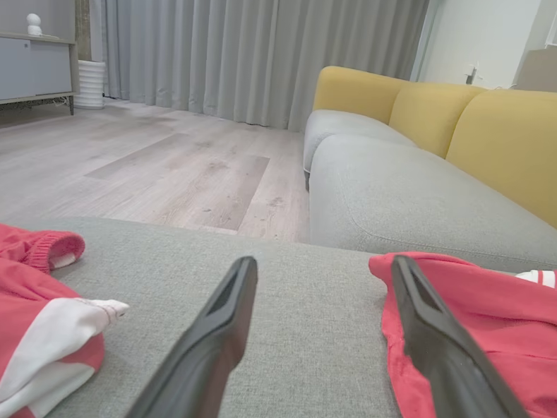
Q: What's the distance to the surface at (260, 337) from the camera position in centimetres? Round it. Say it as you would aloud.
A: Twenty-six centimetres
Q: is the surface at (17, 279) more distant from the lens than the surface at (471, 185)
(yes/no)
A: No
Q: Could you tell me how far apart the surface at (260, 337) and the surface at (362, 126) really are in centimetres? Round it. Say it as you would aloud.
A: One hundred eighty-five centimetres
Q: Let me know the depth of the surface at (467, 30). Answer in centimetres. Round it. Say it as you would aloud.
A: Two hundred twenty-nine centimetres
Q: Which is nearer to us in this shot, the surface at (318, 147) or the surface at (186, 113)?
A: The surface at (318, 147)
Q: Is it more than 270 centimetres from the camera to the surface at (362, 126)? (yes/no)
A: No
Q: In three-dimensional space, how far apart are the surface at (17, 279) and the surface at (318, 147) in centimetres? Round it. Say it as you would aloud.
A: One hundred forty-two centimetres
